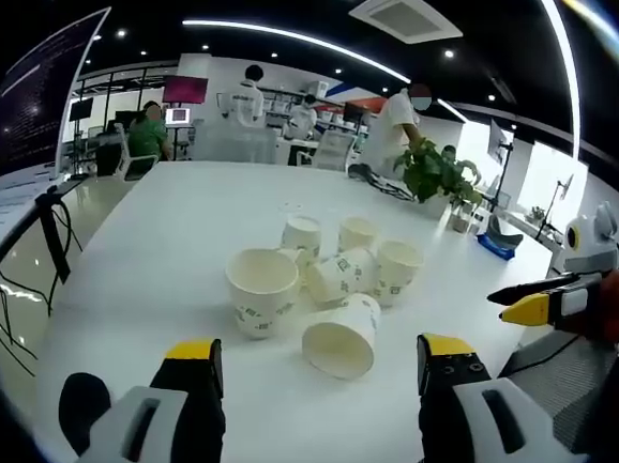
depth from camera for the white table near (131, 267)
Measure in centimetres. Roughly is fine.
27 centimeters
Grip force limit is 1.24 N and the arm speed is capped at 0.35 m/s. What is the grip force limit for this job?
1.24 N
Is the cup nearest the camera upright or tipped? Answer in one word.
Tipped
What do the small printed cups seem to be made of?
They seem to be made of paper.
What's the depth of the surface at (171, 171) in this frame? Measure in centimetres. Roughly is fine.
78 centimeters
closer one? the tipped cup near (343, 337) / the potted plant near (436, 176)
the tipped cup
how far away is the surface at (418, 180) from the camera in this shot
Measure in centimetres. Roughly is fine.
80 centimeters
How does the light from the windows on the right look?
Very bright and overexposed
